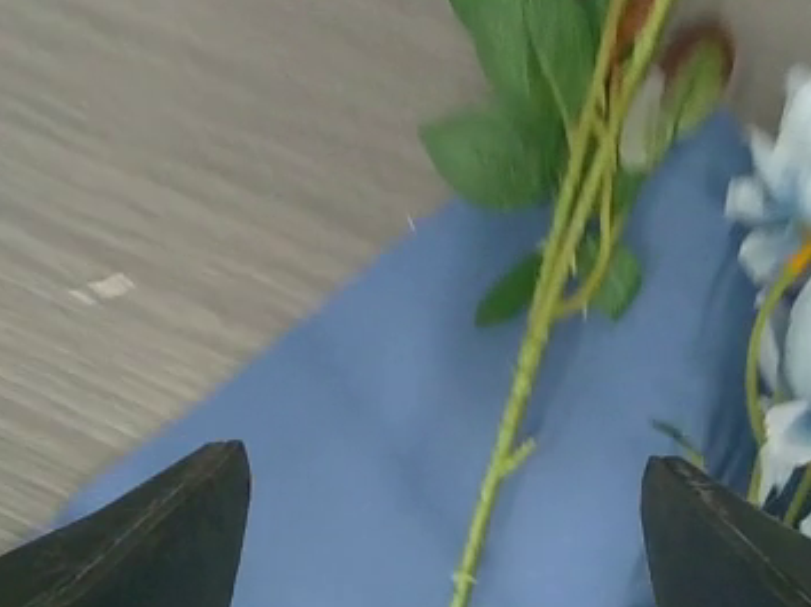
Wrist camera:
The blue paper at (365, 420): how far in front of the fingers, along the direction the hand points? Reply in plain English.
In the gripper's forward direction, the gap from the tips to the blue paper at (365, 420) measures 3.8in.

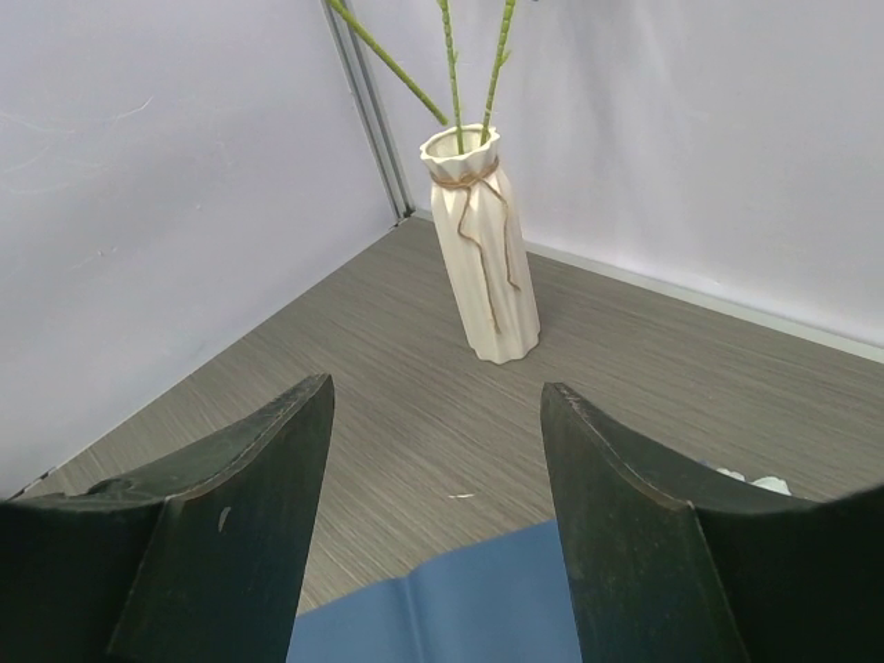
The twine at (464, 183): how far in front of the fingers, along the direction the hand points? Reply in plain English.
In the gripper's forward direction, the gap from the tips to the twine at (464, 183) measures 12.1in.

